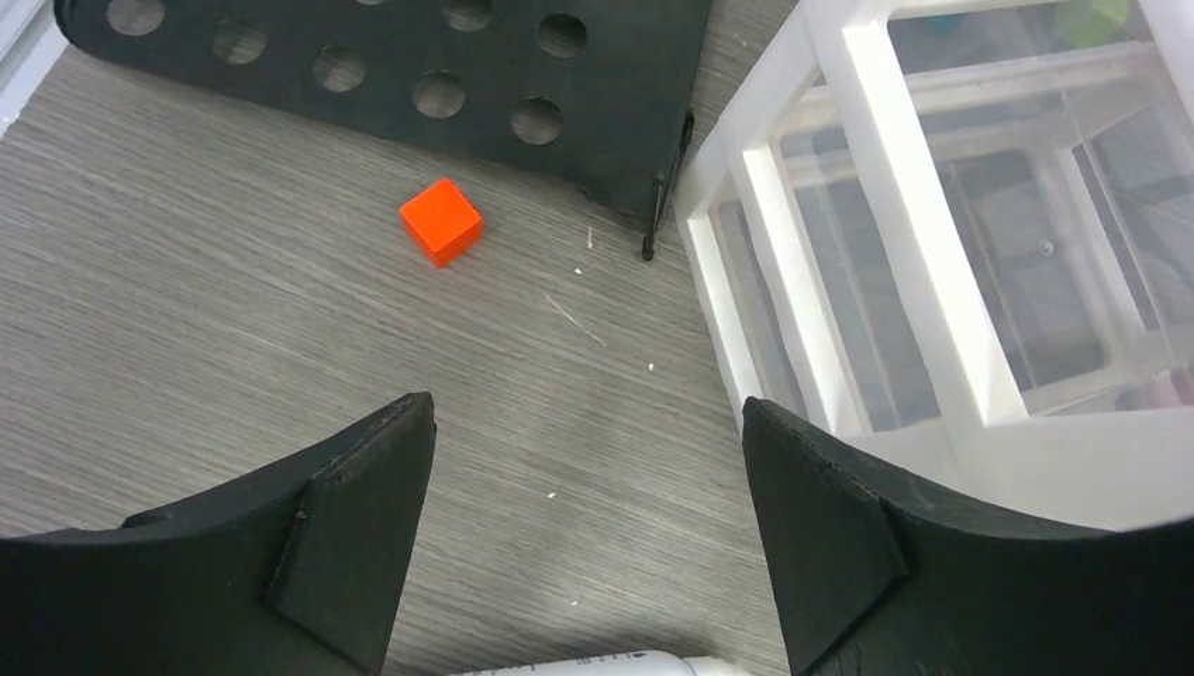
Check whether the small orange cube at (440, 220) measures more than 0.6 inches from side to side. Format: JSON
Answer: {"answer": true}
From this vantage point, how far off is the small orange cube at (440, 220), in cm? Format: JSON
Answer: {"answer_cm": 25.2}
